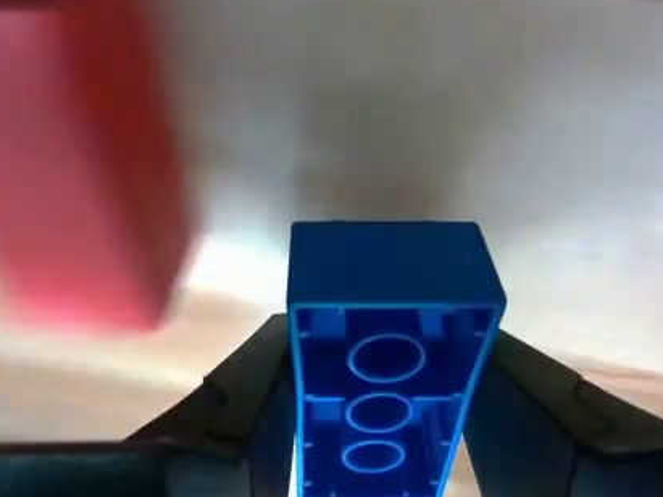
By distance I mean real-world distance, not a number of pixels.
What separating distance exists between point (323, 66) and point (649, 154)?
7.0 centimetres

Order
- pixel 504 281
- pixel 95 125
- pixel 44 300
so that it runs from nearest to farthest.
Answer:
pixel 95 125 → pixel 44 300 → pixel 504 281

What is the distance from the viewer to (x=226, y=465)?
0.052 m

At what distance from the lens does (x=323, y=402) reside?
0.096 m

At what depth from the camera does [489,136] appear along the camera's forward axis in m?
0.108

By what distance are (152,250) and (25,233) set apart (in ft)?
0.072

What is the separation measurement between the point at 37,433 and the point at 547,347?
7.27 inches

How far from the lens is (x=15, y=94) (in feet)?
0.247

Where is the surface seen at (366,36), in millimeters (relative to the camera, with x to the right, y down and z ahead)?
(6, -39, 96)

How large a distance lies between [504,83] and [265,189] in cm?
5.5

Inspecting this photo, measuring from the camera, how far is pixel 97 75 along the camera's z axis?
0.256 feet

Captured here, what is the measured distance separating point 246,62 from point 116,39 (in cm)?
2.5

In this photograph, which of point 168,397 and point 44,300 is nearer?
point 44,300

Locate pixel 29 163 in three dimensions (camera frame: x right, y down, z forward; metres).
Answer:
(-0.049, -0.014, 0.083)

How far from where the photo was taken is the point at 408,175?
4.50 inches

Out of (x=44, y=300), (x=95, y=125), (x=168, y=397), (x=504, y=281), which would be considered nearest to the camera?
(x=95, y=125)

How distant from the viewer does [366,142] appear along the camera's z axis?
110mm

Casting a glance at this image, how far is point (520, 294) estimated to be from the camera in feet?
0.447

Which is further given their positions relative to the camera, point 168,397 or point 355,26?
point 168,397

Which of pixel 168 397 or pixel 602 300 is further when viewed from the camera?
pixel 168 397

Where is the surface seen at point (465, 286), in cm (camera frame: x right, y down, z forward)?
(2.0, 0.6, 7.9)

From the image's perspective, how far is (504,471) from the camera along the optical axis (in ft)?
0.256
